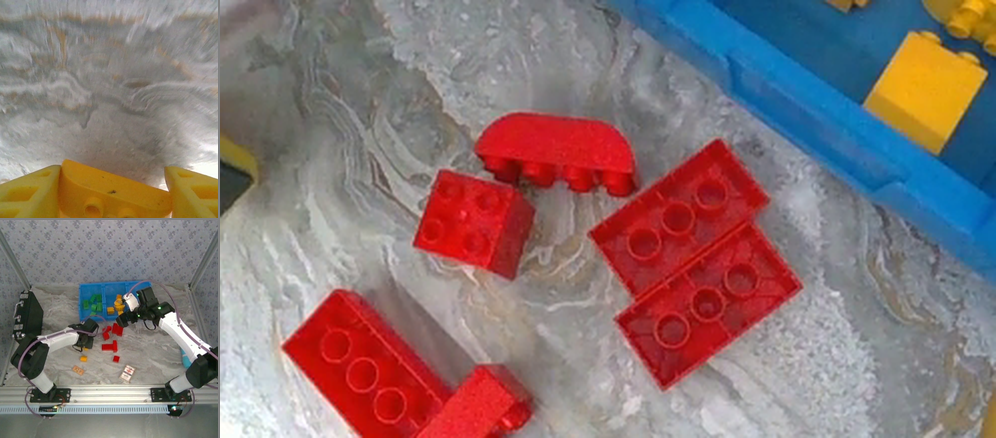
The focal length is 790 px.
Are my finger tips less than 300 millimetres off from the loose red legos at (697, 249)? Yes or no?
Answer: Yes.
